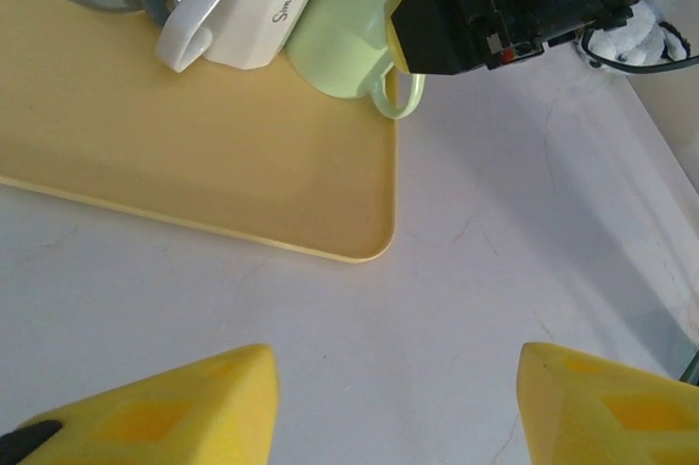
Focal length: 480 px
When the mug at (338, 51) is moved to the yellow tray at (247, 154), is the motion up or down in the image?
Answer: Down.
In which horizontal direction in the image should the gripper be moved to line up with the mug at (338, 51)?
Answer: Left.
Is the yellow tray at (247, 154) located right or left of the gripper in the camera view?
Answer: Left.
